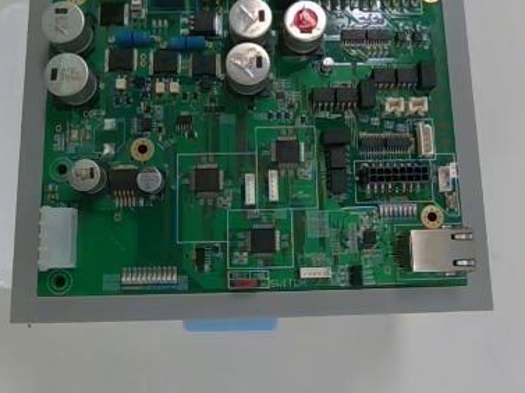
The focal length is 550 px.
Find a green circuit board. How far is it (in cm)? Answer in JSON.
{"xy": [337, 165], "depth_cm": 21.8}
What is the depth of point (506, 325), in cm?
35.7
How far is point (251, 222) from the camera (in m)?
0.217
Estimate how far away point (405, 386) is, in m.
0.349
